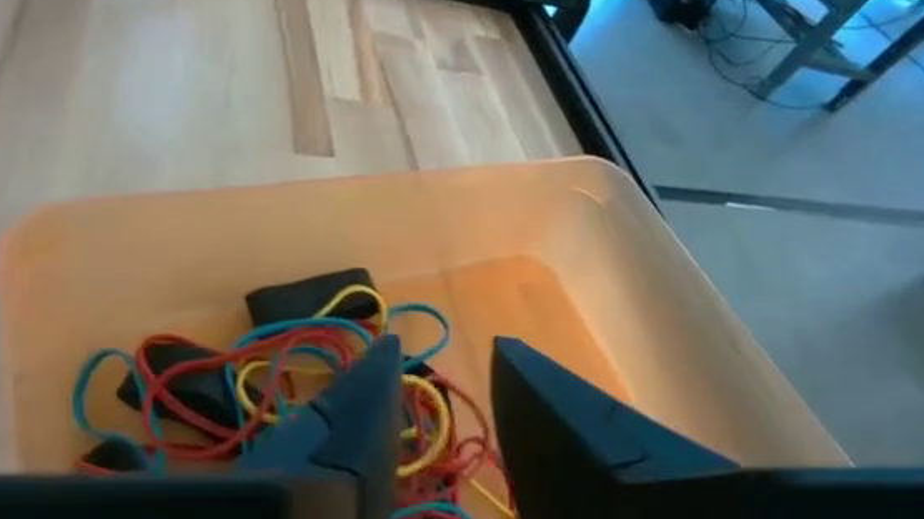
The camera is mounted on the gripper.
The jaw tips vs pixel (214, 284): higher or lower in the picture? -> lower
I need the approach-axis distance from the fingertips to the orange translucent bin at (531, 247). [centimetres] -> 18.7
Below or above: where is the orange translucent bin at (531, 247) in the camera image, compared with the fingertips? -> above
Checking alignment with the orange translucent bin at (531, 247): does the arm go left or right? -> right
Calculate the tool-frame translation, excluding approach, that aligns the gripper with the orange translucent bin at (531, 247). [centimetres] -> 5.8 right, 3.6 down
